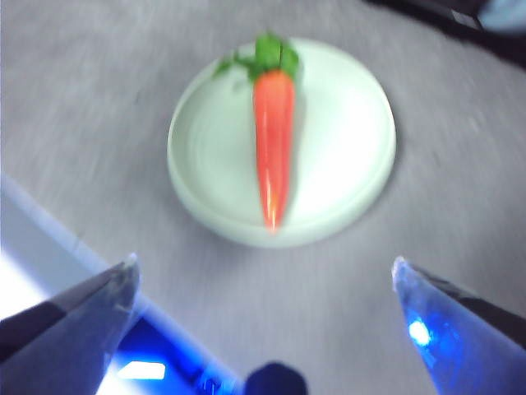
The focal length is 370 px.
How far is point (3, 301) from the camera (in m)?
0.329
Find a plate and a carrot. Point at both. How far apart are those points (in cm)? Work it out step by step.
Plate: pixel (343, 137), depth ≈ 33.7 cm
Carrot: pixel (273, 66), depth ≈ 34.2 cm
Gap in the image plane ≈ 9.3 cm
Depth gap = 34.2 - 33.7 = 0.5 cm
Distance = √(gap in the image plane² + depth gap²) = √(9.3² + 0.5²) = 9.3 cm
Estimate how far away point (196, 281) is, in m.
0.314
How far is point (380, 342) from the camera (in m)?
0.080
